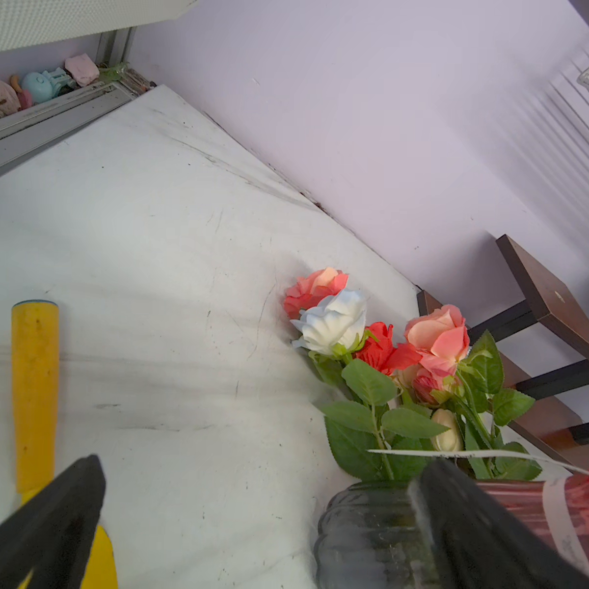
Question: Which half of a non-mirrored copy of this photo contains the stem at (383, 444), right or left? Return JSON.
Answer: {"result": "right"}

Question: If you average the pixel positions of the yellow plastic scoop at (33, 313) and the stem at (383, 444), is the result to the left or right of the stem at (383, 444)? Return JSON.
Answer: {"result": "left"}

